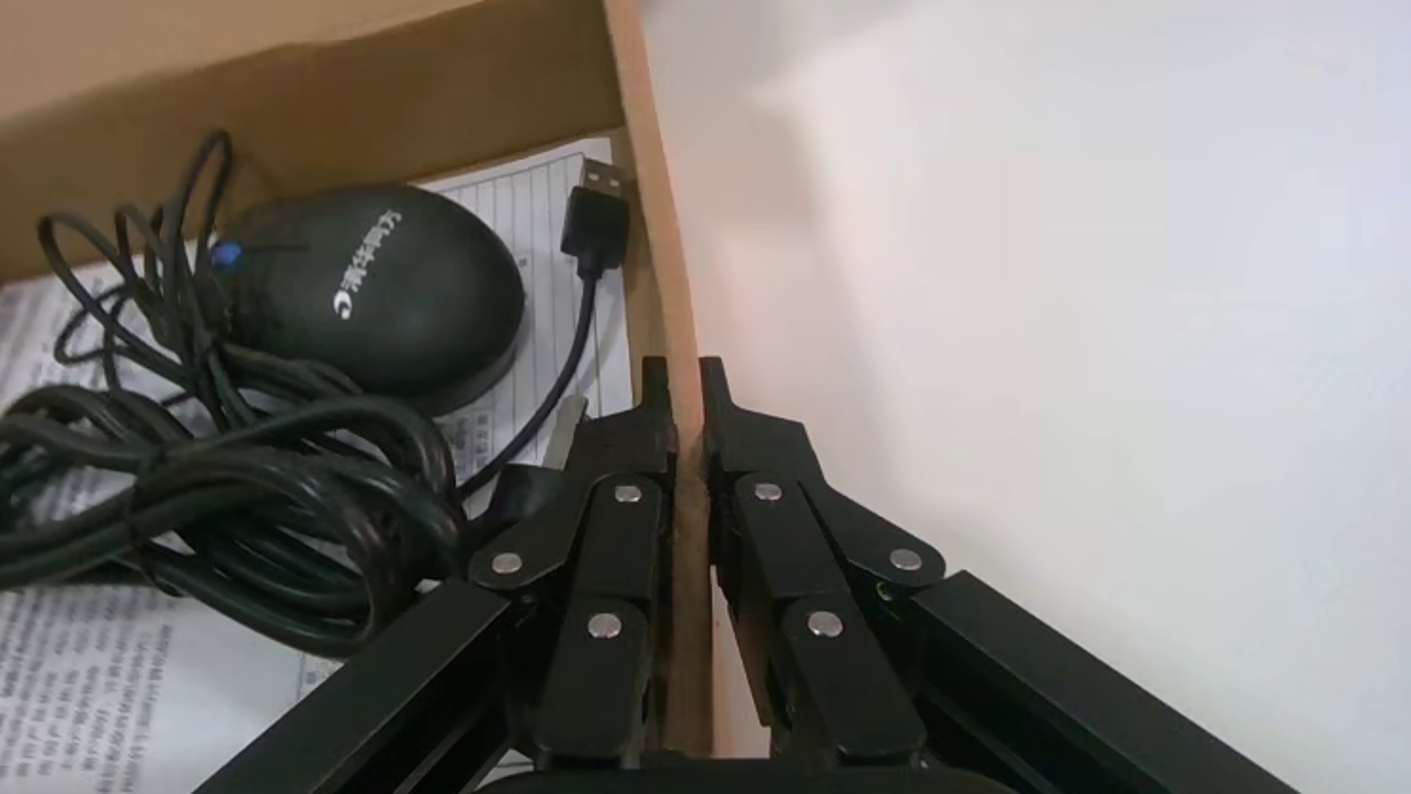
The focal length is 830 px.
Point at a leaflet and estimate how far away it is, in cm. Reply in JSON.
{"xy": [37, 690], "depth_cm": 19.5}
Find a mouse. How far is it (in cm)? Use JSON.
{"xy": [371, 293], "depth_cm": 18.8}
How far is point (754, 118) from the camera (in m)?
0.24
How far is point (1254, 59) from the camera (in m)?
0.20
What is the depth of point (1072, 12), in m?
0.22
